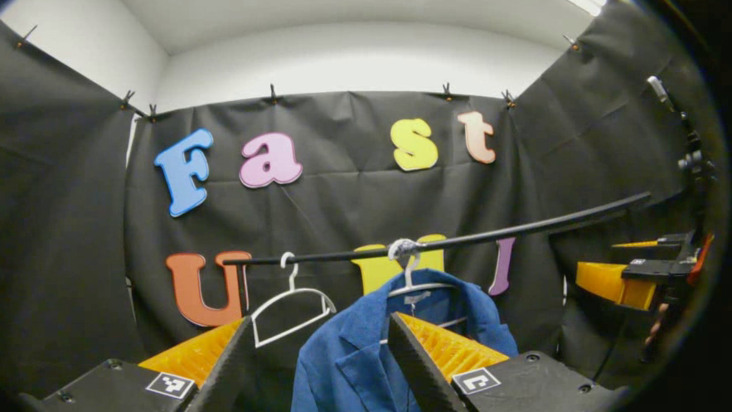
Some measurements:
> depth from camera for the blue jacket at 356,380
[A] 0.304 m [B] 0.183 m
A
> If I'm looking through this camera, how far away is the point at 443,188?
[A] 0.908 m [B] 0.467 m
A
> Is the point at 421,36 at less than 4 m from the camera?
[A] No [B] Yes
B
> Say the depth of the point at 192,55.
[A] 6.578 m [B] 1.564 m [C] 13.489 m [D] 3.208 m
B
